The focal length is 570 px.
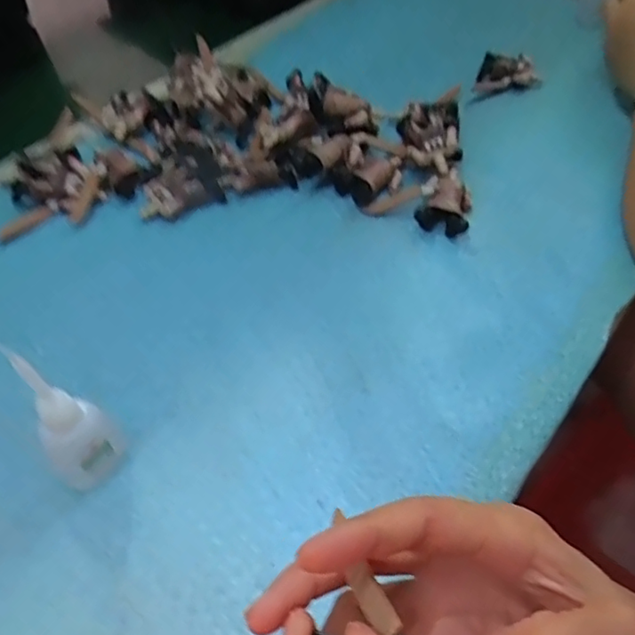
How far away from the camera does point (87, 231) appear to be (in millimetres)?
417

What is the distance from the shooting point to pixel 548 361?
1.146ft

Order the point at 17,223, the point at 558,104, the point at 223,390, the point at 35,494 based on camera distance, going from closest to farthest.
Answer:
1. the point at 35,494
2. the point at 223,390
3. the point at 17,223
4. the point at 558,104

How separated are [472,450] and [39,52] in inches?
22.84

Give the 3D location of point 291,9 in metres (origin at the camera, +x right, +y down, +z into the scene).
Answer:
(-0.029, -0.357, 0.690)

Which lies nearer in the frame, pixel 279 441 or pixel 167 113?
pixel 279 441

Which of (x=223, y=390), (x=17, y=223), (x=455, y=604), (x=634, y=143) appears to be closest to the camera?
(x=455, y=604)

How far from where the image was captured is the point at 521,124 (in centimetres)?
51.8

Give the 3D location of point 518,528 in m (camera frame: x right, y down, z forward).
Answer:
(0.065, 0.068, 0.178)

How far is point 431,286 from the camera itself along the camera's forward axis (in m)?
0.38

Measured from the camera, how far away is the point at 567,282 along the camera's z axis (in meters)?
0.40

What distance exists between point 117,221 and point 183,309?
0.10 m

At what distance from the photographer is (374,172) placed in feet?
1.42

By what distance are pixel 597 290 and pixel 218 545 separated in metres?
0.30

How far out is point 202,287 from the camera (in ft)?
1.25

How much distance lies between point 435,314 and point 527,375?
6.9cm

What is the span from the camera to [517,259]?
16.12 inches

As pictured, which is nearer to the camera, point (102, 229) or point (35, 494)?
point (35, 494)

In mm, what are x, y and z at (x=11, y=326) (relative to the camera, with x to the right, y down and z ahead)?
(-187, 6, 363)

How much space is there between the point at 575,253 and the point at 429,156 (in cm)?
13.0

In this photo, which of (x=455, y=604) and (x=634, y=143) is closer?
(x=455, y=604)

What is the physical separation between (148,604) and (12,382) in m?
0.15

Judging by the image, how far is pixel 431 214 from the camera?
419 mm
